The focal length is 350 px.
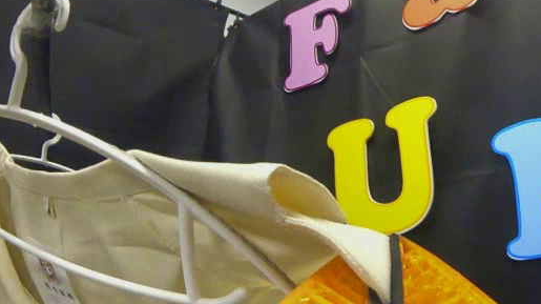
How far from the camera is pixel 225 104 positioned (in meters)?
1.117

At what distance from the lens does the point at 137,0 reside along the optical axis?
1.115 m

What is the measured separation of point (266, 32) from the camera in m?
1.120

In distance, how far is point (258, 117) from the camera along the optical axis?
3.356 feet

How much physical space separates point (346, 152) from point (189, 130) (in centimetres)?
63.7

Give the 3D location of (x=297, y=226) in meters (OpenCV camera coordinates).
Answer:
(0.009, 0.031, 0.122)

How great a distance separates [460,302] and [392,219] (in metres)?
0.585

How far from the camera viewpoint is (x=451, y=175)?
21.86 inches

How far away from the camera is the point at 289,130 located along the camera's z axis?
3.000 ft

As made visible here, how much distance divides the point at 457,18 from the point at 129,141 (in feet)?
3.698

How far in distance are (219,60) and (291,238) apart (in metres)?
1.178

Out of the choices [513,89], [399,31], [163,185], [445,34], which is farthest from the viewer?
[399,31]

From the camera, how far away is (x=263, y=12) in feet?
3.878

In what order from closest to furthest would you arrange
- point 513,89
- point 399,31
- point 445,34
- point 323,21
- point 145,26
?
point 513,89, point 445,34, point 399,31, point 323,21, point 145,26

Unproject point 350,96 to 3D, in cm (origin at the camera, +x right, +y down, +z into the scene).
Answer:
(19.0, -15.1, 77.8)

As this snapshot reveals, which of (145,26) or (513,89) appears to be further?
(145,26)

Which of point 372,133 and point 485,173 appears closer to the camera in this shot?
point 485,173

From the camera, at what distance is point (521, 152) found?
18.04 inches

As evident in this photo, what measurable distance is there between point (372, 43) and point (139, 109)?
33.41 inches

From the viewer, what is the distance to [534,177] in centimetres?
43.5

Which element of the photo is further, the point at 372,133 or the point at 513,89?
the point at 372,133

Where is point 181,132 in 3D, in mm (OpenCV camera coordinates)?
(-326, -68, 1194)

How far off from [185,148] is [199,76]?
0.312 metres
